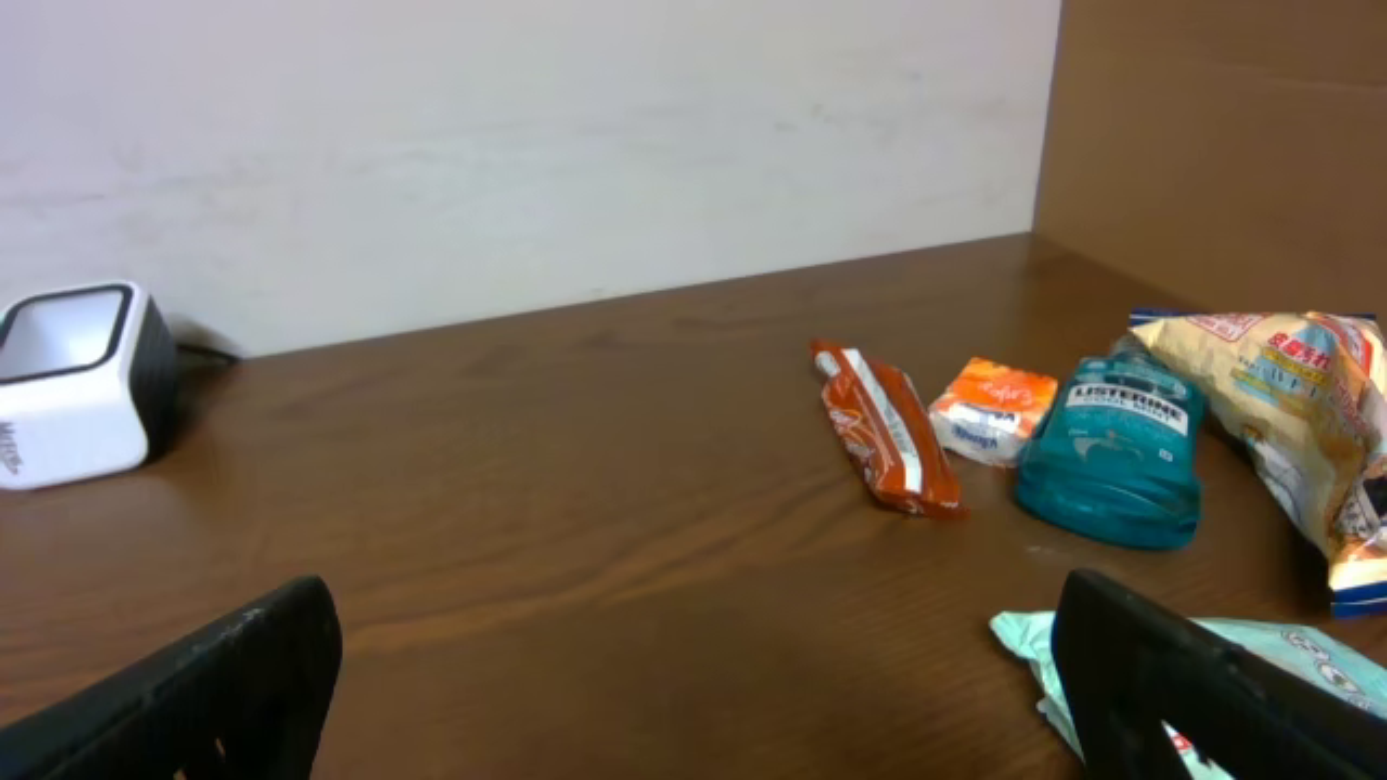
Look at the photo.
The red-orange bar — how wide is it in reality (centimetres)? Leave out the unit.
5.0

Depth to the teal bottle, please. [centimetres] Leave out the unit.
34.0

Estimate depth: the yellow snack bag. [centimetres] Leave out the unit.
35.6

